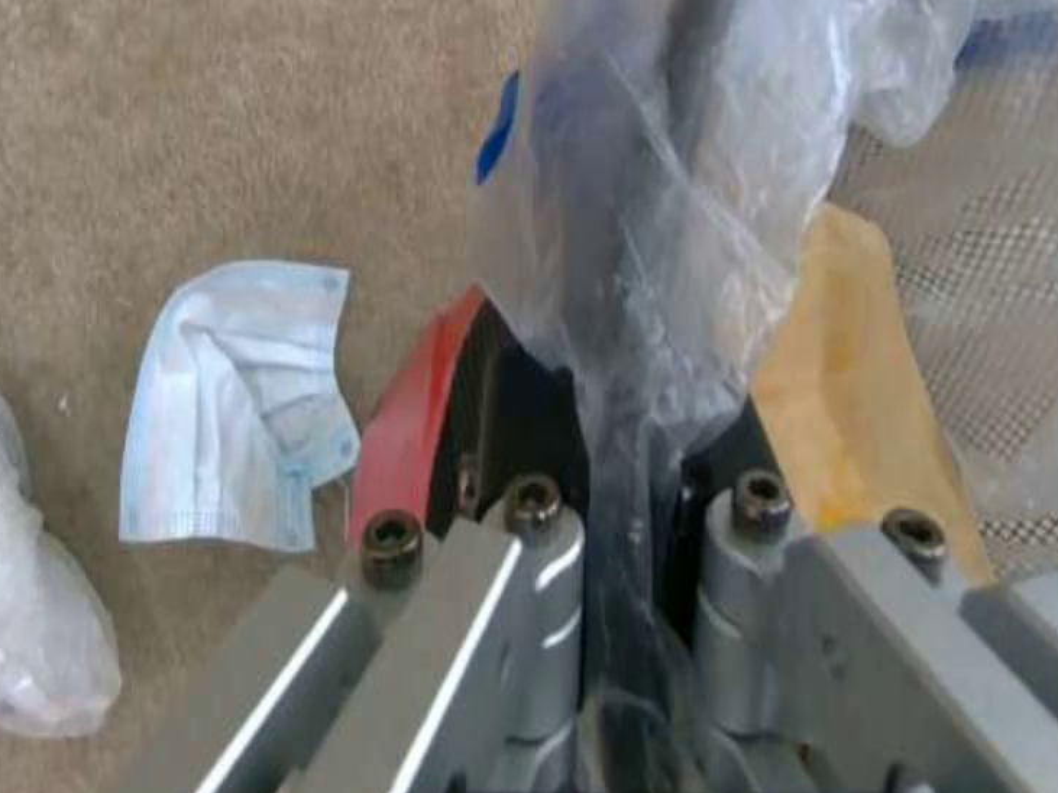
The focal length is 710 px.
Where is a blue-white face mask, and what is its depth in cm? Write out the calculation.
Position in the image: (243, 424)
Edge pixels: (135, 397), (347, 410)
Size in pixels = √((347 - 135)² + (410 - 397)²) = 212 px
Real size ≈ 10.2 cm
Distance = focal length × real size / size in pixels = 710 × 10.2 / 212 = 34.2 cm
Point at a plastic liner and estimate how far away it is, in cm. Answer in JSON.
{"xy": [702, 99], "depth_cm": 9.8}
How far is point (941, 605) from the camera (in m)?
0.074
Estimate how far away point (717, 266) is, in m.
0.102
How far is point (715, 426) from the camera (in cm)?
10.4
